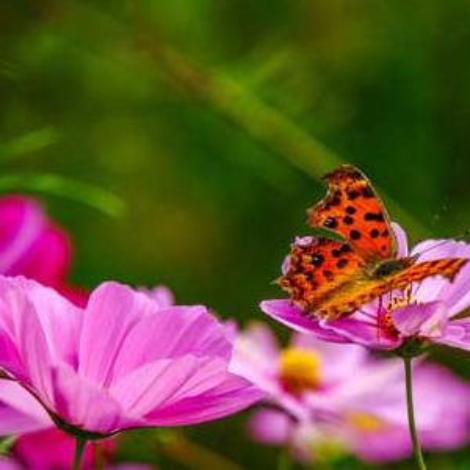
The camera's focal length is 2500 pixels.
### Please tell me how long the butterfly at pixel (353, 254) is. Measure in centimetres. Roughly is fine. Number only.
5

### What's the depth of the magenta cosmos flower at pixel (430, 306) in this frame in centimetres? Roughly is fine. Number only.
59

